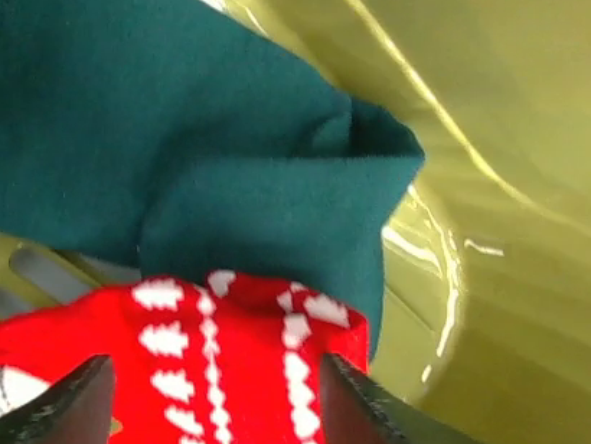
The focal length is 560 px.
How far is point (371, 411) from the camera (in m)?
0.101
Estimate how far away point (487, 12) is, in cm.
11.7
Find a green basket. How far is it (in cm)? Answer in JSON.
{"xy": [534, 166], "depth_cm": 15.2}
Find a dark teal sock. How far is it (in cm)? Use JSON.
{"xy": [131, 137], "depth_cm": 16.4}
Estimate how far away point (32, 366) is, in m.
0.174
